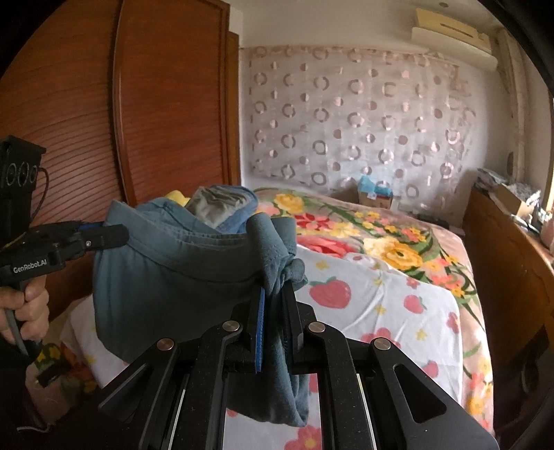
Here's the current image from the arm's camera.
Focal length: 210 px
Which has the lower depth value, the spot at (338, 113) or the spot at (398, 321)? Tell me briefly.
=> Should be the spot at (398, 321).
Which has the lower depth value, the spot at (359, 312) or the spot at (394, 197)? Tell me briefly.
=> Should be the spot at (359, 312).
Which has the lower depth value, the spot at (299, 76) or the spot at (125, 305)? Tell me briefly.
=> Should be the spot at (125, 305).
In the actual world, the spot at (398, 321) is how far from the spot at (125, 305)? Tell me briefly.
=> Estimated: 38.8 cm.
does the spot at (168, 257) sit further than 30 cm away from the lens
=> No
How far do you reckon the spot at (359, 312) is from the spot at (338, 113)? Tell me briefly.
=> approx 186.1 cm
